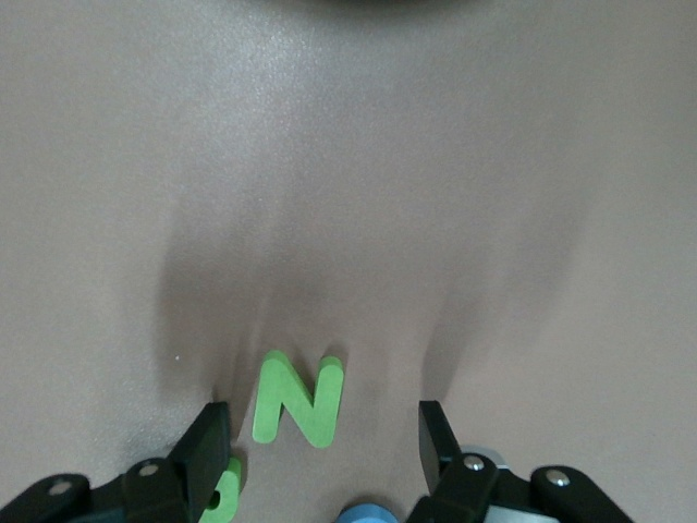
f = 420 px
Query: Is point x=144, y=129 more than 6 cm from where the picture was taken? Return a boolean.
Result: True
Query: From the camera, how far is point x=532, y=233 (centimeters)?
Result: 16.0 cm
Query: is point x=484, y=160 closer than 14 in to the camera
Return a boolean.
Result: True
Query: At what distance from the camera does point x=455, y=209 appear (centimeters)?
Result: 15.5 cm
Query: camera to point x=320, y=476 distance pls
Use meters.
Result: 0.163 m
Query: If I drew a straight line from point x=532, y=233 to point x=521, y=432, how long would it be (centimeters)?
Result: 8.1 cm
